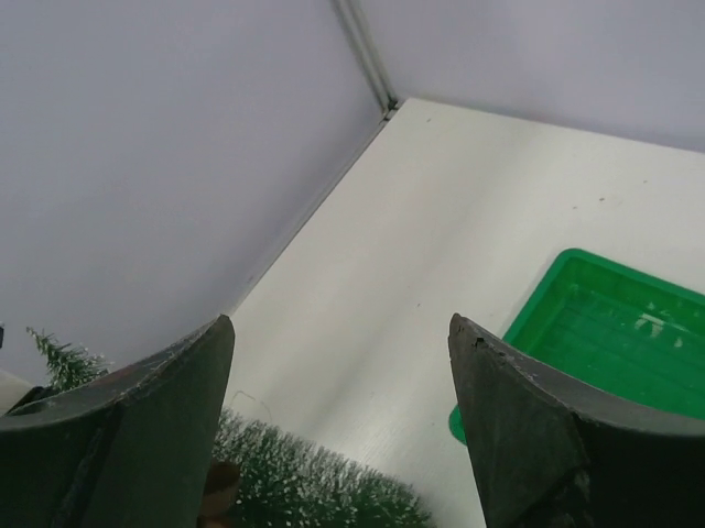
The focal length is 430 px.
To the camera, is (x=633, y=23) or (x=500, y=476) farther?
(x=633, y=23)

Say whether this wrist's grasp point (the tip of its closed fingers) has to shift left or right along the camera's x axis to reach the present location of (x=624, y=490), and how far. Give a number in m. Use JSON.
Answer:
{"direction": "right", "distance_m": 0.041}

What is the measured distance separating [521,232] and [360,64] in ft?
1.468

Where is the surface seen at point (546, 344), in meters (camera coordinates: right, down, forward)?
(0.226, 0.090, 0.499)

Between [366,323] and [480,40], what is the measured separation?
44.4 cm

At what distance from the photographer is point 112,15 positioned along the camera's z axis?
1.679 ft

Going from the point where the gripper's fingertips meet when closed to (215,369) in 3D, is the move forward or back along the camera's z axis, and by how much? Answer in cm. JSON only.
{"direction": "back", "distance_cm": 2.3}

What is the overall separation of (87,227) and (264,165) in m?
0.291

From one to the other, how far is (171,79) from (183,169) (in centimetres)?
12.6

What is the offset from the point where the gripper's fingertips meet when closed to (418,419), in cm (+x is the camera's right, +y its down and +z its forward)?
(8.3, 16.3, 36.8)

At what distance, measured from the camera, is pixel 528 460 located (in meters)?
0.085

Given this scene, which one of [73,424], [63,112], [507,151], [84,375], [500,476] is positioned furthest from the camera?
[507,151]

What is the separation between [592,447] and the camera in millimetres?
63

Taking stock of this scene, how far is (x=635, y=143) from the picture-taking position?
0.586 meters

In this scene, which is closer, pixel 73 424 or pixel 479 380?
pixel 73 424

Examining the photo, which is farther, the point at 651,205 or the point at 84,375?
the point at 651,205

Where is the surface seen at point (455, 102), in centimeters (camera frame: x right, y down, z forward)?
(18.4, -29.4, 76.7)

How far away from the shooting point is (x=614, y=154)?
0.591 metres

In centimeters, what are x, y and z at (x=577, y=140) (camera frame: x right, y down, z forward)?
(33.0, -18.7, 62.7)

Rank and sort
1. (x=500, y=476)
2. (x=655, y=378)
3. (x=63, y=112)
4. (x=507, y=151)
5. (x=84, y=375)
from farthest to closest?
(x=507, y=151) > (x=63, y=112) > (x=655, y=378) > (x=84, y=375) > (x=500, y=476)

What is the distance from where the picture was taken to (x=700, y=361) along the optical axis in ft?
1.420

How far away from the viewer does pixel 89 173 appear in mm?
561

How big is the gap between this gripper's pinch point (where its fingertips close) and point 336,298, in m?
0.509

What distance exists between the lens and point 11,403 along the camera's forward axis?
0.813 feet

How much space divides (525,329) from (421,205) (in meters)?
0.282

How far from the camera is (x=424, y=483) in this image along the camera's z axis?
478 mm

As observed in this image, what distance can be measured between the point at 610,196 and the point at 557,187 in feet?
0.220
